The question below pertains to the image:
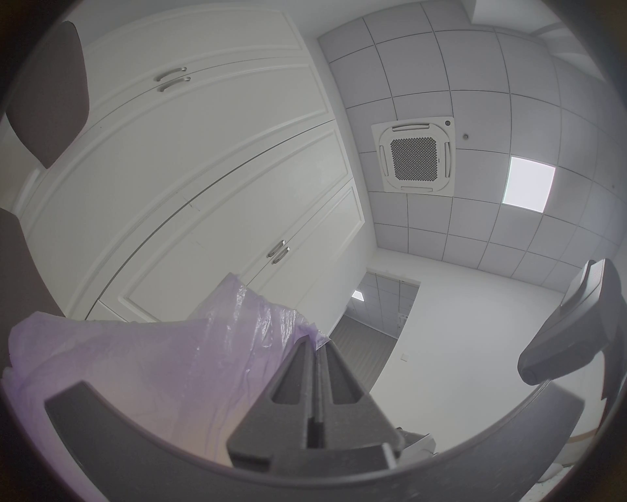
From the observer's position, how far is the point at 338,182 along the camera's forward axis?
3.223 ft

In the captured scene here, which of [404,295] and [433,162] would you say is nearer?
[433,162]

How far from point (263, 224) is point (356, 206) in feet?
2.497

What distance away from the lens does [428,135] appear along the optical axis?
128.2 cm

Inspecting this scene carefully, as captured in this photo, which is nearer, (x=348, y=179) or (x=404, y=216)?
(x=348, y=179)

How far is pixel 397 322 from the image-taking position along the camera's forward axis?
4636 millimetres

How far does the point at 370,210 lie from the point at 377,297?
2752 mm

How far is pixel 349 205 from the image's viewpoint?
1118 millimetres

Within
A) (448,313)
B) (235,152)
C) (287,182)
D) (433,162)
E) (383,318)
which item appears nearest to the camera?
(235,152)

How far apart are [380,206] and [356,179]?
601 millimetres

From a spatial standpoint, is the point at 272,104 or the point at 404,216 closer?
the point at 272,104

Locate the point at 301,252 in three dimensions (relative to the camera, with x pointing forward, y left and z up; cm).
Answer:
(88.6, 6.0, -0.1)

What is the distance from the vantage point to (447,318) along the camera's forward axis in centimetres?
174.5

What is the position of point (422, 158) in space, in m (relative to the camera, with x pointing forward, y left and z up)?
(1.504, -1.195, 1.014)

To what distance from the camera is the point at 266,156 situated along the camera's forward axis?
615 millimetres

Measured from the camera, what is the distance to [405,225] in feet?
7.670

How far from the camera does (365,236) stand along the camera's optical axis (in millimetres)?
2590

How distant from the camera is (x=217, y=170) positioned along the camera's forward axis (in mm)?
498

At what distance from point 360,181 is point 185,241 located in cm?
223.6

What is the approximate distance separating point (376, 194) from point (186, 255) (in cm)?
239.2

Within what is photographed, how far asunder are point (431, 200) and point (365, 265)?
1.478 metres

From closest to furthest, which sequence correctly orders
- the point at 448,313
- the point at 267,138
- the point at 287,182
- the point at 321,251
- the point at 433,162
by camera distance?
the point at 267,138
the point at 287,182
the point at 321,251
the point at 433,162
the point at 448,313

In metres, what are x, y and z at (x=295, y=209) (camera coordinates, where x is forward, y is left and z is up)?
(0.793, 0.086, 0.202)
